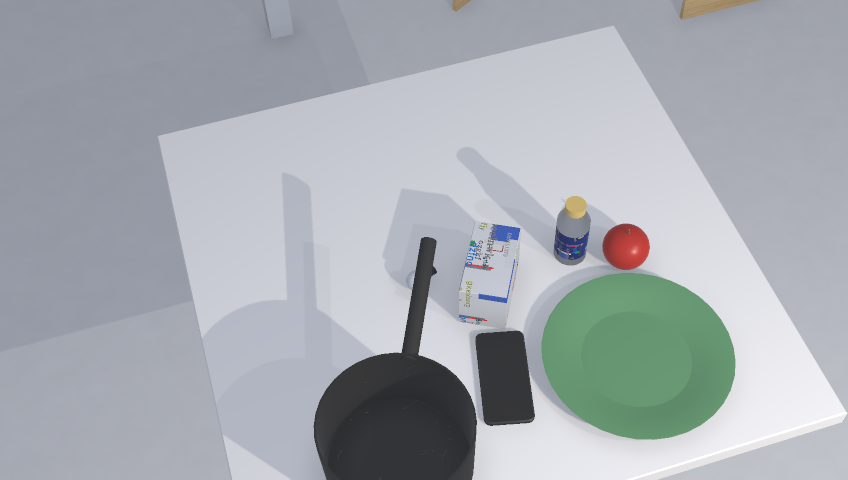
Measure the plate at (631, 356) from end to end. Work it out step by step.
Physical size ~ 26.0 cm
Edge pixels: (542, 356), (734, 356)
Size in the image = 734 - 542 = 192 px
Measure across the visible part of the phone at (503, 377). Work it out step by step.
Physical size ~ 6.7 cm
Edge pixels: (479, 380), (528, 375)
Size in the image = sqrt((528 - 479)**2 + (380 - 375)**2) = 49 px
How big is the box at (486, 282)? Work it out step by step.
Physical size ~ 14.3 cm
Edge pixels: (479, 324), (498, 225)
Size in the image = sqrt((498 - 479)**2 + (324 - 225)**2) = 101 px
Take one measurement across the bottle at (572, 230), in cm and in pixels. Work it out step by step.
Physical size ~ 4.5 cm
Edge pixels: (556, 228), (588, 232)
Size in the image = sqrt((588 - 556)**2 + (232 - 228)**2) = 32 px
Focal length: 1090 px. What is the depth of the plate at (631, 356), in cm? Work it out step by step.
Distance = focal length * physical size / size in the image = 1090 * 26.0 / 192 = 147.6 cm
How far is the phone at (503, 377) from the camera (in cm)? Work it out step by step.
Distance = focal length * physical size / size in the image = 1090 * 6.7 / 49 = 149.0 cm
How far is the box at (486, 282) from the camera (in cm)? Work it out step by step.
Distance = focal length * physical size / size in the image = 1090 * 14.3 / 101 = 154.3 cm
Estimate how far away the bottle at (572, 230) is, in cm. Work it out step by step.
Distance = focal length * physical size / size in the image = 1090 * 4.5 / 32 = 153.3 cm
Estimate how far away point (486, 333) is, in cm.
152.8
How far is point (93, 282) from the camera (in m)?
2.630
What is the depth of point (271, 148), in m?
1.756
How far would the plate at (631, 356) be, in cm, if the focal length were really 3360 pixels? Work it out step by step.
Distance = focal length * physical size / size in the image = 3360 * 26.0 / 192 = 455.0 cm
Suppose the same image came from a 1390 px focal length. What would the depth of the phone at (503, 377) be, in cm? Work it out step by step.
Distance = focal length * physical size / size in the image = 1390 * 6.7 / 49 = 190.1 cm
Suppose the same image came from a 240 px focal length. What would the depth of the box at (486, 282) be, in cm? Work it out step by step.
Distance = focal length * physical size / size in the image = 240 * 14.3 / 101 = 34.0 cm
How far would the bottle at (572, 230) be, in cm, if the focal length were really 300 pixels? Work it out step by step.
Distance = focal length * physical size / size in the image = 300 * 4.5 / 32 = 42.2 cm
